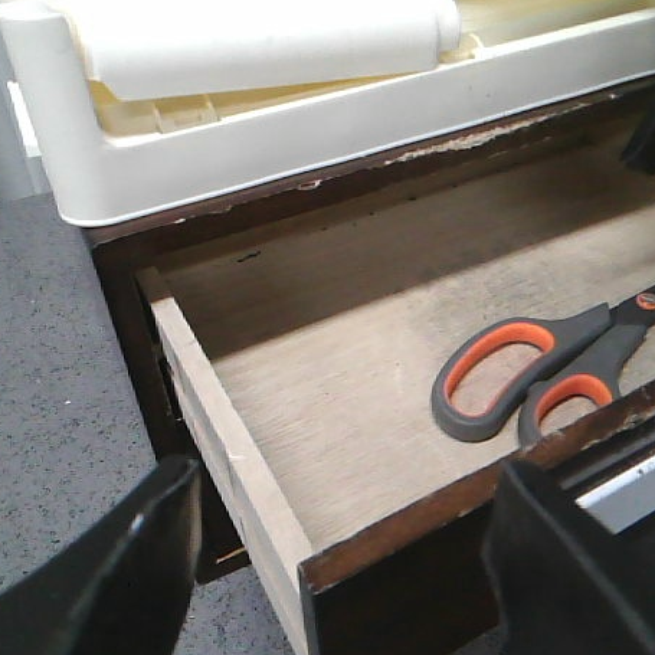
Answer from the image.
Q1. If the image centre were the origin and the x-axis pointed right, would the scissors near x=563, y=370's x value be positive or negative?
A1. positive

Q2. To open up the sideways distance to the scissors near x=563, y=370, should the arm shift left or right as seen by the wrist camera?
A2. left

